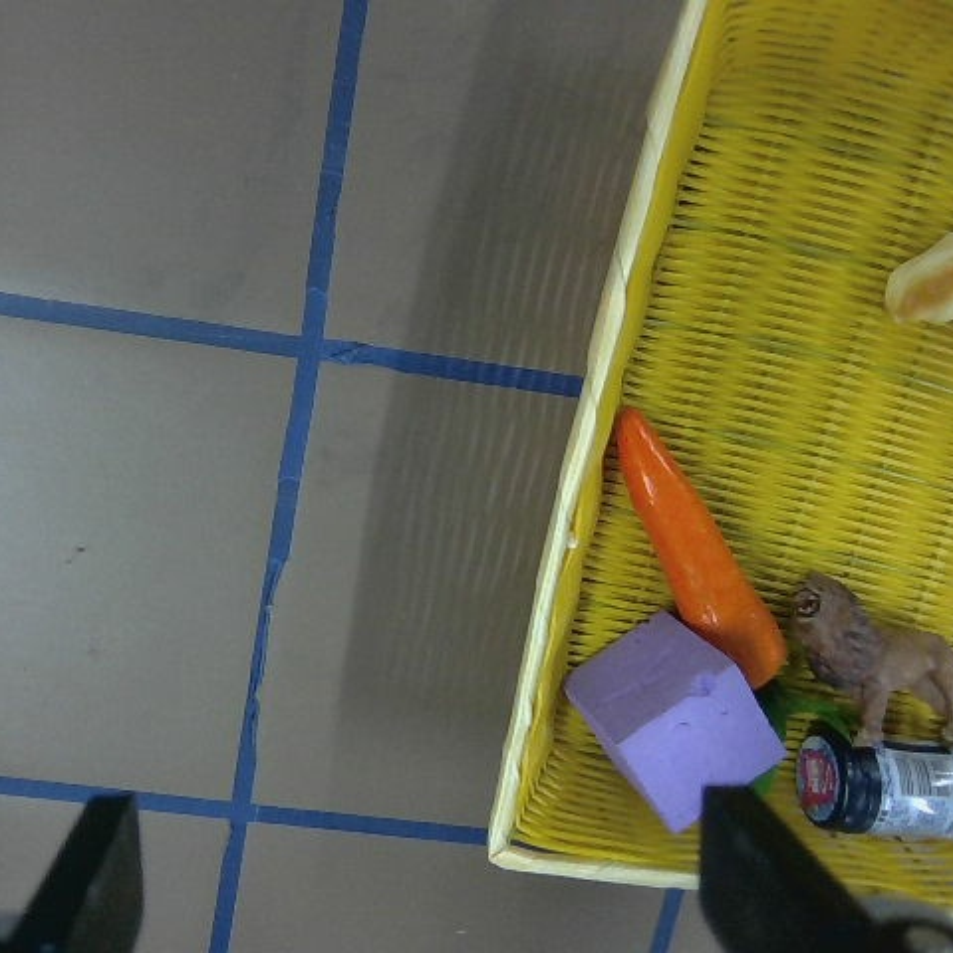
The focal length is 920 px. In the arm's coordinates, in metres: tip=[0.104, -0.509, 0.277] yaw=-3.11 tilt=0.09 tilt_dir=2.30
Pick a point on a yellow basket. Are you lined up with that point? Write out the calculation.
Yellow basket: at (590, 765)
Where the gripper would land: (342, 503)
Error right in the picture ≈ 0.117 m
Error up in the picture ≈ -0.131 m
Picture right, in the arm's axes = (cos(yaw), sin(yaw)) = (cos(-3.11), sin(-3.11)) = (-1.000, -0.032)
Picture up, in the arm's axes = (-sin(yaw), cos(yaw)) = (0.032, -1.000)
Move = error right × picture right + error up × picture up = 0.117 × (-1.000, -0.032) + (-0.131) × (0.032, -1.000) = (-0.121, 0.127) m
Target = tip + move = (0.104, -0.509) + (-0.121, 0.127) = (-0.017, -0.382) m
Length of the move = √((-0.121)² + 0.127²) = 0.175 m
Lined up (within 0.02 m)? 0.175 ≥ 0.02, so no
